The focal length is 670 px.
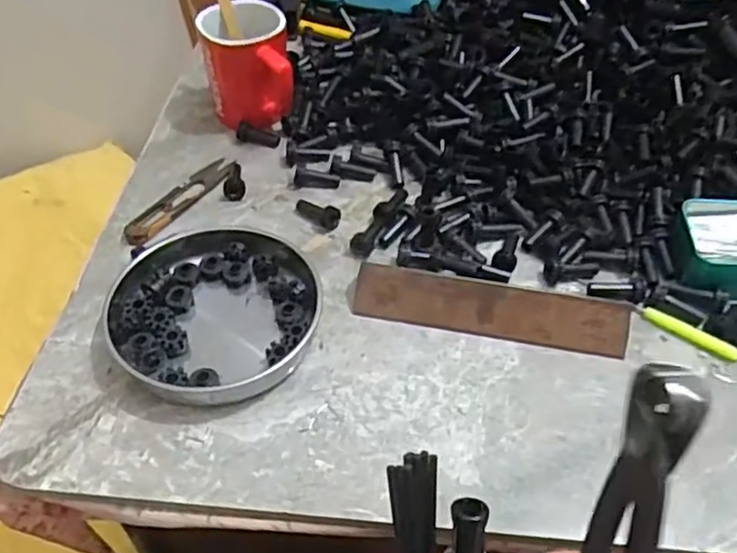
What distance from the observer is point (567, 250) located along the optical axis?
19.84 inches

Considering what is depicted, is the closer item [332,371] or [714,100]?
[332,371]

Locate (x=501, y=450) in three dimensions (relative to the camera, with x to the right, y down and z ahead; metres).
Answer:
(0.080, 0.104, 0.402)

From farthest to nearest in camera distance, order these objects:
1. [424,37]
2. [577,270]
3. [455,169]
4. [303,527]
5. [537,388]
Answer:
[424,37]
[455,169]
[577,270]
[537,388]
[303,527]

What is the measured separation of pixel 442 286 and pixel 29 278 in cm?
67.9

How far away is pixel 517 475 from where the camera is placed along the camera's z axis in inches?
15.40

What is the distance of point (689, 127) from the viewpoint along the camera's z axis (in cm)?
57.1

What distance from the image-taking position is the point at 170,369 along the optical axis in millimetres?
431

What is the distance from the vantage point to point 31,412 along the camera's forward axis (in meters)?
0.420

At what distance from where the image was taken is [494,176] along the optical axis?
544 mm

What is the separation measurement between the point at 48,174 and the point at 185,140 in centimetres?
44.3

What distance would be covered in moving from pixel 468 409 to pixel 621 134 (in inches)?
12.23

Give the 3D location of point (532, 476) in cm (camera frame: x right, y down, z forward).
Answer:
(9.5, 11.6, 39.0)

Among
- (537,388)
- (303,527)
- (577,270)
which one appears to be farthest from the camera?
(577,270)

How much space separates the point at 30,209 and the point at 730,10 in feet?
2.890

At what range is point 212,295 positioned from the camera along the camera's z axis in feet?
1.582

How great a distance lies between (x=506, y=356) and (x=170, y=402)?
0.724 ft

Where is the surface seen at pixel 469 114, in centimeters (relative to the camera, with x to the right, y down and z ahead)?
(8.9, -14.4, 59.5)

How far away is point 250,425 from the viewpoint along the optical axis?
0.411 meters

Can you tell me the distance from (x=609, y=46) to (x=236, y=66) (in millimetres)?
345

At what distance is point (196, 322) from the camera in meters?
0.466

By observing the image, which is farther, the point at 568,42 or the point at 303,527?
the point at 568,42

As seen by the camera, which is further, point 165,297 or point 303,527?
point 165,297
